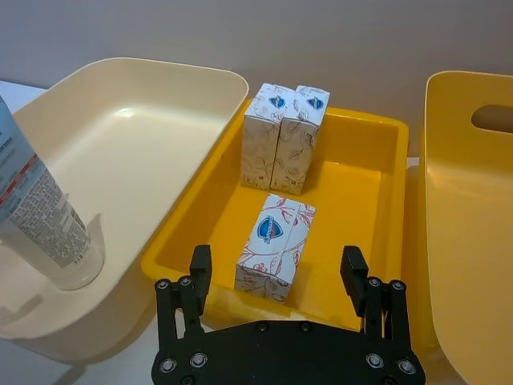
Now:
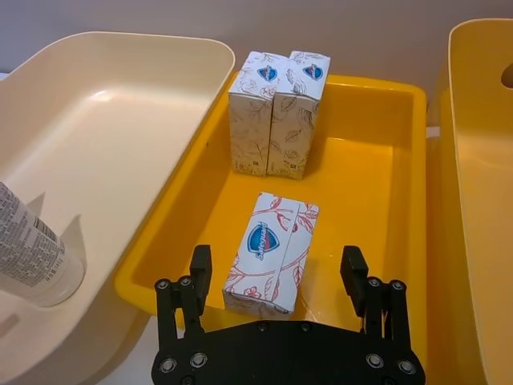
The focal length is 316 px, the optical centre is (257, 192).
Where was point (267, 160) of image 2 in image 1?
[271, 176]
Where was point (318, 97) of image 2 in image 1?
[318, 123]
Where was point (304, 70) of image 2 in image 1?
[308, 101]
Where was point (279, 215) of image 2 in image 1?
[283, 211]
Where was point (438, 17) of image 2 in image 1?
[419, 67]
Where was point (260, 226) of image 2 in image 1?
[268, 219]
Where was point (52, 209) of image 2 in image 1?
[75, 207]
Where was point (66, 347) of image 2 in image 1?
[99, 311]
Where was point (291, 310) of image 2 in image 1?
[290, 282]
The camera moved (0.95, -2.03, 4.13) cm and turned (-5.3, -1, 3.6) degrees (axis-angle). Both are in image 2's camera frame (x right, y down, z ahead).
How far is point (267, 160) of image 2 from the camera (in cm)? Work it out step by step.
Match in image 1: (271, 176)
Lens distortion: small
Without the rotation = (271, 176) rotated by (5.3, 1, -3.6) degrees = (275, 145)
Parallax in y = 145 - 160 = -15 px
Pixels from centre = 145 - 192 = -47 px
Depth = (focal length * move down - pixels from centre * move ahead) / parallax = (316 * (-2.03) - (-47) * 4.13) / (-15) = (-641.48 - (-194.11)) / (-15) = -447.37 / (-15) = 29.8 cm
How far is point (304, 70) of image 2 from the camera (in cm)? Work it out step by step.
Match in image 1: (308, 101)
Lens distortion: small
Without the rotation = (308, 101) rotated by (5.3, 1, -3.6) degrees = (308, 65)
Parallax in y = 65 - 70 = -5 px, too small to triangulate
Depth: about 25.0 cm
